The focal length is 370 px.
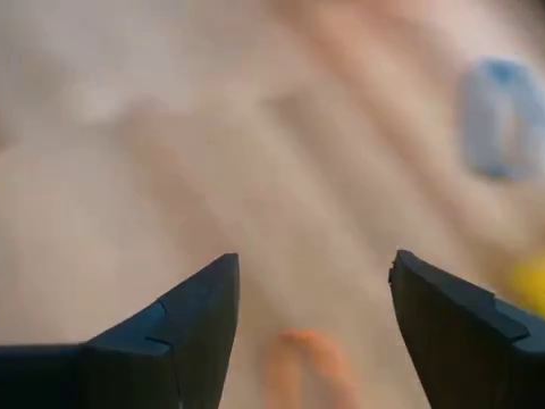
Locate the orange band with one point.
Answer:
(305, 358)

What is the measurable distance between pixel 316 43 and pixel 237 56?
0.160 feet

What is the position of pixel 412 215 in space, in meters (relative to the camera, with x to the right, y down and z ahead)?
(0.082, 0.006, 0.212)

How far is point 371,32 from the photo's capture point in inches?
8.94

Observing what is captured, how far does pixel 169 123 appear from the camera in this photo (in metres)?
0.219

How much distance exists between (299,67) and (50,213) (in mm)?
168

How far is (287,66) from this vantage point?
22.4 centimetres

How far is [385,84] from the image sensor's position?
22.3cm

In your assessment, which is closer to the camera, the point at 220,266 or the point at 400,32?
the point at 220,266

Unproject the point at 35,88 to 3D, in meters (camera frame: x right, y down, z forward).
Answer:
(-0.140, -0.069, 0.222)

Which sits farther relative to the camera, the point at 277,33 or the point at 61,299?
the point at 277,33

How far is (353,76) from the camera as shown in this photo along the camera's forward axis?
0.732 ft

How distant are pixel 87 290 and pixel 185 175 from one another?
0.083m

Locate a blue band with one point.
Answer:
(500,102)

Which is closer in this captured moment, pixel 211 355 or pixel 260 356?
pixel 211 355

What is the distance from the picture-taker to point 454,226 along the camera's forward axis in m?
0.211

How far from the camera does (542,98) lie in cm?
22.1

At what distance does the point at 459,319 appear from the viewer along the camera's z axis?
7.0 centimetres

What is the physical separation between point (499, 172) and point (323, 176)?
106mm
